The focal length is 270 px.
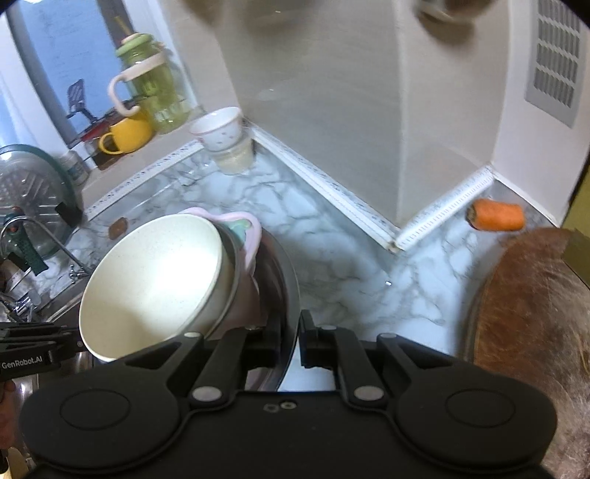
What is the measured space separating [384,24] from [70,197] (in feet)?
2.113

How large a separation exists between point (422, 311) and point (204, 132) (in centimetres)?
47.0

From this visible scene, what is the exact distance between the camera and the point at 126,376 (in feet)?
0.186

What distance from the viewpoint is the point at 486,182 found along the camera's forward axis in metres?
0.338

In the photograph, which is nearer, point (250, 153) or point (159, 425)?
point (159, 425)

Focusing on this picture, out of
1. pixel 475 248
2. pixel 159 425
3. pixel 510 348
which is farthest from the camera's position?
pixel 475 248

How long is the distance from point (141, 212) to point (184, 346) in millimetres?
605

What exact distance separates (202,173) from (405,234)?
48.6 centimetres

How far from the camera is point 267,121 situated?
0.482m

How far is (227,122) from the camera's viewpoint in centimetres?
46.9

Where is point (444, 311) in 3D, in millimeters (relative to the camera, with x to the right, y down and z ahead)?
(192, 74, 297)

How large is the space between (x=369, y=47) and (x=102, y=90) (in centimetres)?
62.6

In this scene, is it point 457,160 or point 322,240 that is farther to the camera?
point 322,240

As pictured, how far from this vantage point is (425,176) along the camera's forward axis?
0.264 m

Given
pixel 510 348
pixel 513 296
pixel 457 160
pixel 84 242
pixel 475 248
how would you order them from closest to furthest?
pixel 510 348 → pixel 513 296 → pixel 457 160 → pixel 475 248 → pixel 84 242

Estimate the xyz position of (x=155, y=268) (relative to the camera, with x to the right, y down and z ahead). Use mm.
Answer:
(-91, 11, 171)

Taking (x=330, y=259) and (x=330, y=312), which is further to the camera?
(x=330, y=259)

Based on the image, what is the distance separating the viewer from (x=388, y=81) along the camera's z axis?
0.180 meters

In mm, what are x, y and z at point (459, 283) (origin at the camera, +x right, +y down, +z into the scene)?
(224, 42, 314)

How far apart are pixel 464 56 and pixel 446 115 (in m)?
0.069

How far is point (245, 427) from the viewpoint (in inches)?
1.85

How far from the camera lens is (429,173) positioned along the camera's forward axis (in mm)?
263

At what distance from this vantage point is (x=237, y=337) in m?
0.089
